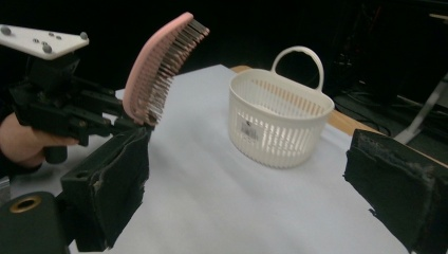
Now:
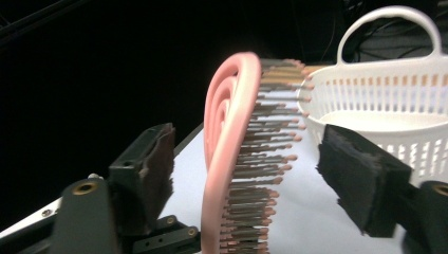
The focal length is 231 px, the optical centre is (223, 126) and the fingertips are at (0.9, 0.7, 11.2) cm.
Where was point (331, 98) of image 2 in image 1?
[255, 94]
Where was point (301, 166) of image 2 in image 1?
[216, 128]
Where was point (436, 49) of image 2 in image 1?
[320, 85]
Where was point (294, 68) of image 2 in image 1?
[198, 26]
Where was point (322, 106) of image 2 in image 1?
[250, 99]
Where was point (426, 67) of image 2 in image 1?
[307, 94]
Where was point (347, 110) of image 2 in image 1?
[262, 106]
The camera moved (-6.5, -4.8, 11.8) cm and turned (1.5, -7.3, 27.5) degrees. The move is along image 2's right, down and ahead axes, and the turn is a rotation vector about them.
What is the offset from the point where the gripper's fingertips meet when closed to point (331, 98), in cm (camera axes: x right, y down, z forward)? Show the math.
Match in image 1: (255, 94)
Lens distortion: small
With the camera's turn undone = (255, 94) rotated by (-1.5, 7.3, -27.5) degrees = (267, 81)
Parallax in x = 267 - 331 = -64 px
Pixels from centre = 267 - 223 = 44 px
Depth = (focal length * move right - pixels from centre * move ahead) / parallax = (231 * (-6.5) - 44 * 11.8) / (-64) = (-1501.5 - 519.2) / (-64) = -2020.7 / (-64) = 31.6 cm
Right of the camera = (x - centre x) * depth / focal length = (331 - 223) * 31.6 / 231 = 14.8 cm
Down from the camera = (y - centre y) * depth / focal length = (98 - 126) * 31.6 / 231 = -3.8 cm
Offset = (right, down, depth) - fingertips = (14.8, -3.8, 31.6) - (0.9, 0.7, 11.2) = (13.9, -4.5, 20.4) cm
Between the fingers? no
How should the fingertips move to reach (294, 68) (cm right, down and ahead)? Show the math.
Match in image 1: (198, 26)
Lens distortion: small
With the camera's turn undone = (198, 26) rotated by (-1.5, 7.3, -27.5) degrees = (186, 50)
Parallax in x = 186 - 294 = -108 px
Pixels from centre = 186 - 223 = -37 px
Depth = (focal length * move right - pixels from centre * move ahead) / parallax = (231 * (-6.5) - (-37) * 11.8) / (-108) = (-1501.5 - (-436.6)) / (-108) = -1064.9 / (-108) = 9.9 cm
Right of the camera = (x - centre x) * depth / focal length = (294 - 223) * 9.9 / 231 = 3.0 cm
Down from the camera = (y - centre y) * depth / focal length = (68 - 126) * 9.9 / 231 = -2.5 cm
Offset = (right, down, depth) - fingertips = (3.0, -2.5, 9.9) - (0.9, 0.7, 11.2) = (2.1, -3.2, -1.3) cm
Between the fingers? no
